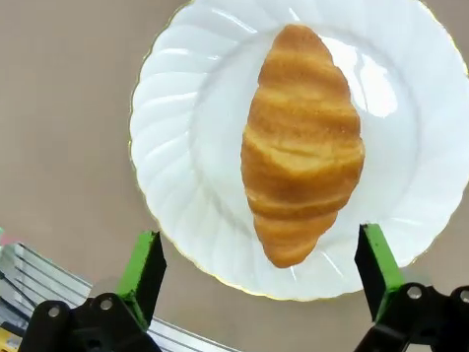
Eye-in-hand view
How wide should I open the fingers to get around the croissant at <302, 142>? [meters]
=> 0.068 meters or so.
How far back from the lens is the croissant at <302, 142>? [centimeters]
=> Estimated at 17.7 centimeters.
